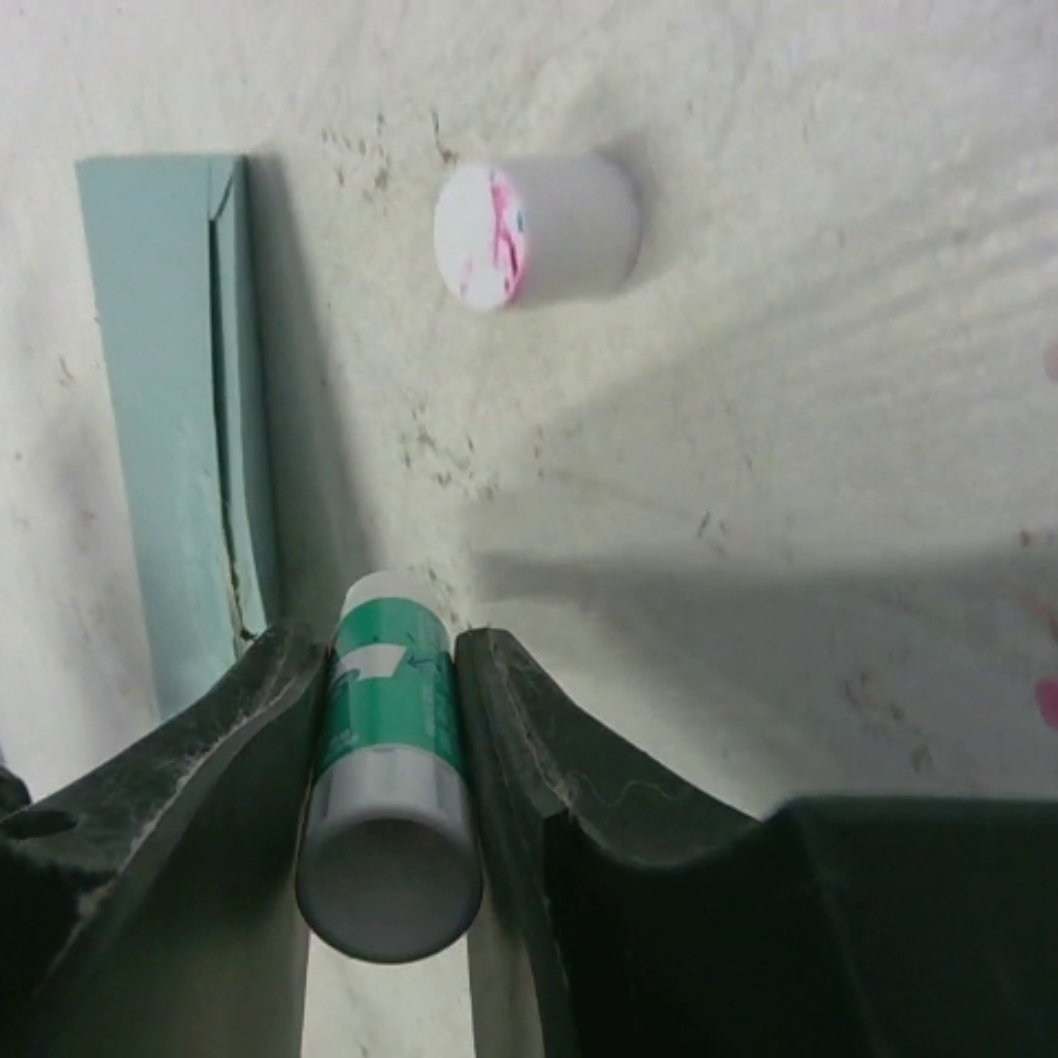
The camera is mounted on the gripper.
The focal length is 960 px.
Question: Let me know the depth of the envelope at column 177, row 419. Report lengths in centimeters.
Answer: That's 28.7 cm.

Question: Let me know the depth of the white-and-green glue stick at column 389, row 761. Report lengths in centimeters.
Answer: That's 10.6 cm.

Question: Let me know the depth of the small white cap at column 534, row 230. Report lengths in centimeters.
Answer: That's 12.2 cm.

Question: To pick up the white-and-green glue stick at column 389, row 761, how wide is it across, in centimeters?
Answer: Somewhere near 1.7 cm.

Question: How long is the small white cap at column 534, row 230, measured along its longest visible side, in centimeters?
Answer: Around 2.8 cm long.

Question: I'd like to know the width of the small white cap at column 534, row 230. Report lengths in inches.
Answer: About 0.7 in.

